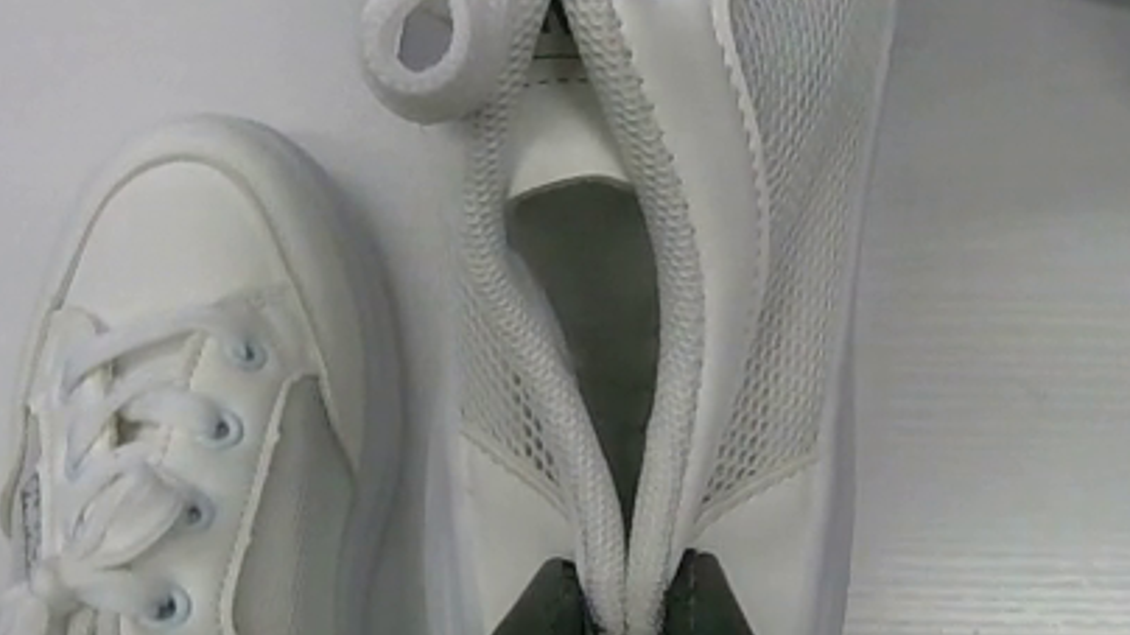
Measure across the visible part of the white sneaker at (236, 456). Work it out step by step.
Real size ≈ 8.0 cm
Endpoints: (20, 429), (389, 476)
Size in pixels = sqrt((389 - 20)^2 + (476 - 429)^2) = 372 px
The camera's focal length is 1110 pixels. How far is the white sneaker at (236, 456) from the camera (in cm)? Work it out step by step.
Depth = focal length * real size / size in pixels = 1110 * 8.0 / 372 = 23.9 cm
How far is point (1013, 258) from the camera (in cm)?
29.4
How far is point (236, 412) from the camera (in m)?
0.222
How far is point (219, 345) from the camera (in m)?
0.226
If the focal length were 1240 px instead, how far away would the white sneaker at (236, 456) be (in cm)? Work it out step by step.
Depth = focal length * real size / size in pixels = 1240 * 8.0 / 372 = 26.7 cm
